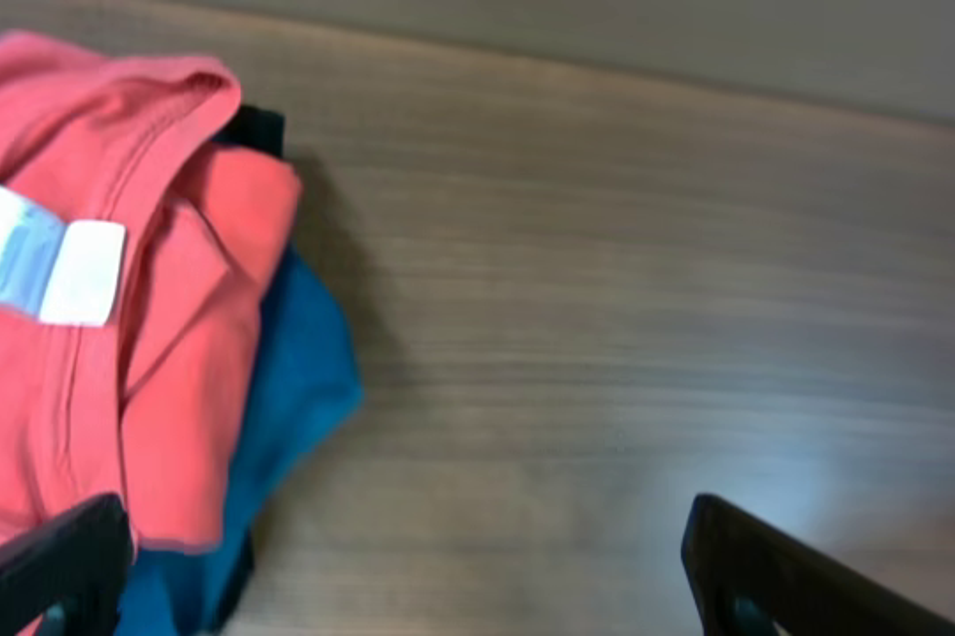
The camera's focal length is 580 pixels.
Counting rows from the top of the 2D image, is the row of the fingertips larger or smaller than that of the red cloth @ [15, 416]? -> Larger
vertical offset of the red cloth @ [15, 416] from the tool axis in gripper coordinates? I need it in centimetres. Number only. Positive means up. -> -3.6
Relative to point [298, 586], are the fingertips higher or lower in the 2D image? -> Higher
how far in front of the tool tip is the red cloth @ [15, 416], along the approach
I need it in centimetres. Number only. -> 8.0
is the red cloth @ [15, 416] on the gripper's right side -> No
